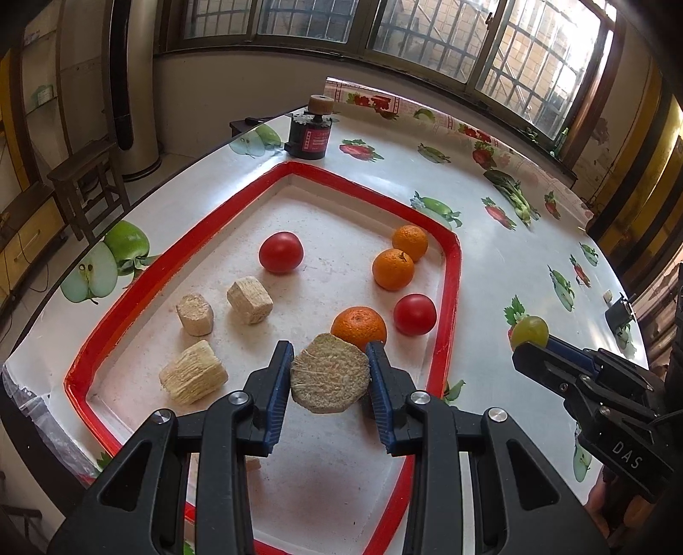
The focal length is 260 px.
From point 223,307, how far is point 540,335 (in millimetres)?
210

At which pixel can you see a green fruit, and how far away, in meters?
[529, 332], 0.117 meters

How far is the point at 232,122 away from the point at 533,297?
1.344m

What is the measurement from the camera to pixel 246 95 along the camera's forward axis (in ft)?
4.014

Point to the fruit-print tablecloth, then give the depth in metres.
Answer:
[491, 273], 0.274 metres

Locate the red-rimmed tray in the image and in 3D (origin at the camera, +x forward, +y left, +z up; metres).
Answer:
(453, 273), at (0.225, -0.116, 0.006)

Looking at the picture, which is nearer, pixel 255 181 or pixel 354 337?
pixel 354 337

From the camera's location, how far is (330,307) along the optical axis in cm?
19.8

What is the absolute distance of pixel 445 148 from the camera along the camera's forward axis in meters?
0.524

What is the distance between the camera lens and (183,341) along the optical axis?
0.155 meters

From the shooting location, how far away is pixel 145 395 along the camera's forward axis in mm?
125

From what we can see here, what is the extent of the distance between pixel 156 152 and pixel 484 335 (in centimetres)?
213.5

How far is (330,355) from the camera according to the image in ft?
0.341

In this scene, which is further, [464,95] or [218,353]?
[464,95]

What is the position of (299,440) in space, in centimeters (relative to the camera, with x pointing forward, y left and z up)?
(13.4, 1.7, -9.5)

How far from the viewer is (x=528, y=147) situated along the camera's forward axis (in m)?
0.952

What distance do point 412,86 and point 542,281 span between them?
46.48 inches

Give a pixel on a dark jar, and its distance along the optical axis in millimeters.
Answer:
(310,135), 315 millimeters

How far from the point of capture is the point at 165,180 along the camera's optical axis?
0.226 m

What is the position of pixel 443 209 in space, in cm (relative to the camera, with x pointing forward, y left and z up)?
(33.7, -16.2, 9.9)

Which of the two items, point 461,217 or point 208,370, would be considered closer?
point 208,370
